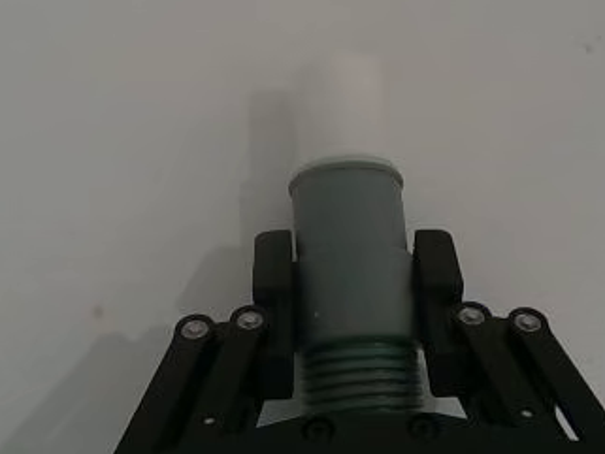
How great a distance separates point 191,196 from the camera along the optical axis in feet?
0.553

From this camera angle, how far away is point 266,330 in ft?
0.502

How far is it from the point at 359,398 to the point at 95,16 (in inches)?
4.23

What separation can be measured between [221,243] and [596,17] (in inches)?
4.71

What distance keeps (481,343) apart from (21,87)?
11.5 centimetres

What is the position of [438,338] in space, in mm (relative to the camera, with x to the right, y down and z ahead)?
(27, 22, 151)

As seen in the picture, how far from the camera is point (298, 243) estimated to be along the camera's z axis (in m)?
0.168

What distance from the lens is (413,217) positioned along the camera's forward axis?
0.167m

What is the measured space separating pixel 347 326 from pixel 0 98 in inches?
3.62

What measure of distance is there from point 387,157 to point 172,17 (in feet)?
0.205

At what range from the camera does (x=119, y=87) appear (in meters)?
0.172

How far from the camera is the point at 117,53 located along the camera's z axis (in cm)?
17.5

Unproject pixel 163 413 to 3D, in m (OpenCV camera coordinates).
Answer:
(-0.025, 0.034, 0.138)

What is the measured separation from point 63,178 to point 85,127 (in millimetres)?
13

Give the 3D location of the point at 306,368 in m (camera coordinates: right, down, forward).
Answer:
(0.001, 0.029, 0.157)

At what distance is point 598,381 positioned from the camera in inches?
6.37

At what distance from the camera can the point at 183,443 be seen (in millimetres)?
129

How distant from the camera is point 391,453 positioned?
11.6 cm
